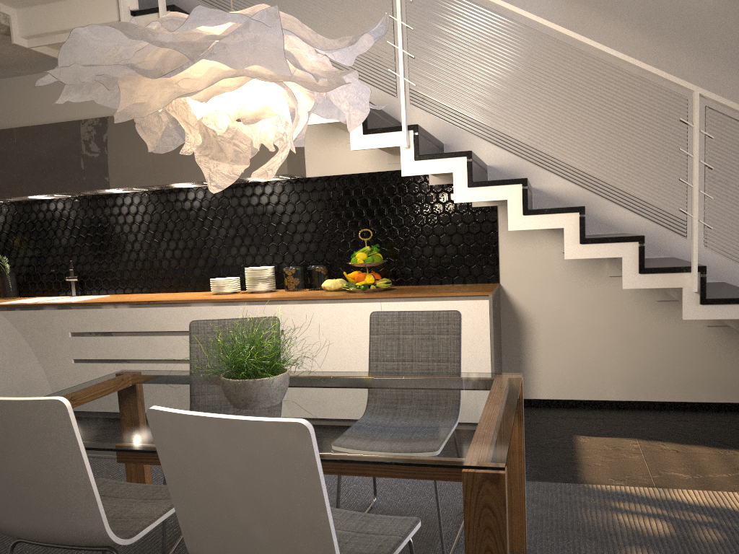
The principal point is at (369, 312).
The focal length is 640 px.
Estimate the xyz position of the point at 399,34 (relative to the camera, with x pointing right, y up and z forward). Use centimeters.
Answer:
(16, 151, 348)

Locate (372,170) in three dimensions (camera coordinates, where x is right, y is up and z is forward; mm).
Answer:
(18, 1019, 4599)

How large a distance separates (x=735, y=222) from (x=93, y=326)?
417 cm

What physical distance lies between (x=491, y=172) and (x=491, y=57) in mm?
1085

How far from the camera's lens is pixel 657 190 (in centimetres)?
325

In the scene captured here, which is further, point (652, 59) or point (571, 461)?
point (652, 59)

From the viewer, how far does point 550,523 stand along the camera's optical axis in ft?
8.96

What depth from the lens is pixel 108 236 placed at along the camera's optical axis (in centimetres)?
525

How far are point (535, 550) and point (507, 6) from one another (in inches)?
104

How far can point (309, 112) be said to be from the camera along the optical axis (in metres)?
2.43

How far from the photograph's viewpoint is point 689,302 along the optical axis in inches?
131

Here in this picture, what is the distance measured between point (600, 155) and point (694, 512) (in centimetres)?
177

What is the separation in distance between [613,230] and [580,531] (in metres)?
2.26

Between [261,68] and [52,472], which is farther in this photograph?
[261,68]

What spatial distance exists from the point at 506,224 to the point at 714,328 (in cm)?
149

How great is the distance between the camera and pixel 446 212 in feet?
14.7

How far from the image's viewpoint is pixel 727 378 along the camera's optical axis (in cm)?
415

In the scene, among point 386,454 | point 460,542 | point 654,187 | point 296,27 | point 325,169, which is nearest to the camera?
point 386,454

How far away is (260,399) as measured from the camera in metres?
2.11

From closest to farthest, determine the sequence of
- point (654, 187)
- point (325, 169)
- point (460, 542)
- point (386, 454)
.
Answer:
point (386, 454) → point (460, 542) → point (654, 187) → point (325, 169)

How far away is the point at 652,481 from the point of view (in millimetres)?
3126

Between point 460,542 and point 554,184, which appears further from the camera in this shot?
point 554,184

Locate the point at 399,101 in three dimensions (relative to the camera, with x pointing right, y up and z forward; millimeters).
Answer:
(210, 1480, 4484)
